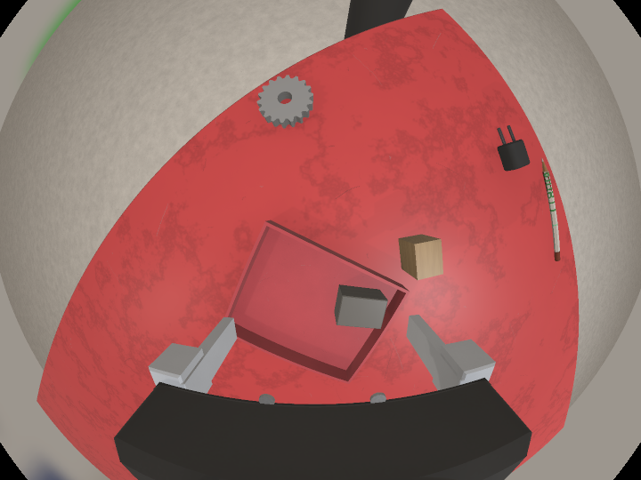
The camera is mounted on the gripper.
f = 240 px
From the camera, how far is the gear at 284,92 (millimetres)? 176 millimetres.
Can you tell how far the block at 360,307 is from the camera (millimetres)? 179 millimetres.
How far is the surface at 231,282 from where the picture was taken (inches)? 8.2 inches.
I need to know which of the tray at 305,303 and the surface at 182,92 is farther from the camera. The surface at 182,92.
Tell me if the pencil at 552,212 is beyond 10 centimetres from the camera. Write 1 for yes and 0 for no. 1
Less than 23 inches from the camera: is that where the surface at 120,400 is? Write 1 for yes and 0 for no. 1
